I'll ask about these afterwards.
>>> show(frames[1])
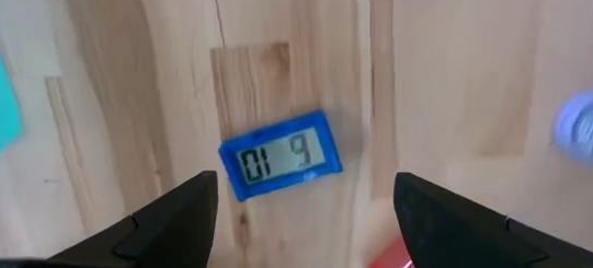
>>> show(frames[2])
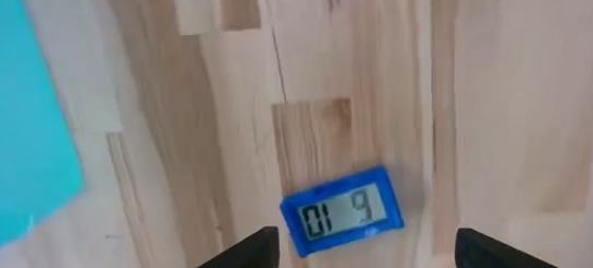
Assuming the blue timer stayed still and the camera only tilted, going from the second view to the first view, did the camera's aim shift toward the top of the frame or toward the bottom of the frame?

Toward the bottom of the frame.

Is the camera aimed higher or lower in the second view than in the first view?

Higher.

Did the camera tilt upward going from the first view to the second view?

Yes.

